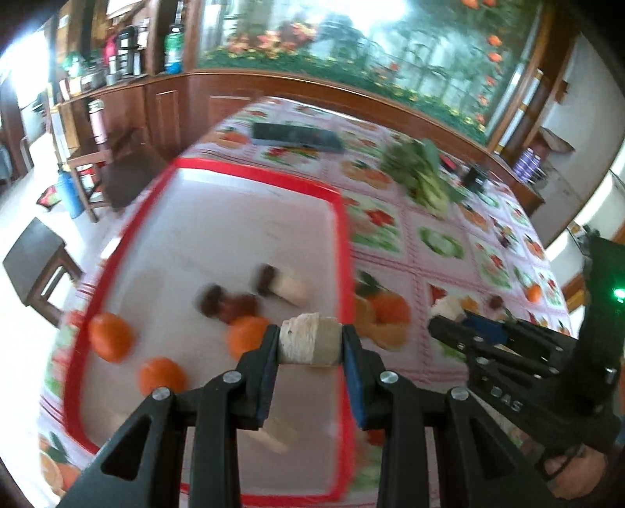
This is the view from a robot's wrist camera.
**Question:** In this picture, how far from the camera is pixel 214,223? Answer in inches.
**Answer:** Close to 8.9 in.

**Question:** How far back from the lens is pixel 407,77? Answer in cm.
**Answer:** 87.3 cm, roughly.

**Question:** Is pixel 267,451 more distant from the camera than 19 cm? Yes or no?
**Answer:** no

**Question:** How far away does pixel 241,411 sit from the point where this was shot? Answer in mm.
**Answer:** About 63 mm.

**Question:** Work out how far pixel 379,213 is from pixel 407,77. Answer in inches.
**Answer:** My estimate is 45.7 in.

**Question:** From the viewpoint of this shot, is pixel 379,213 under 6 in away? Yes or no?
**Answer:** no

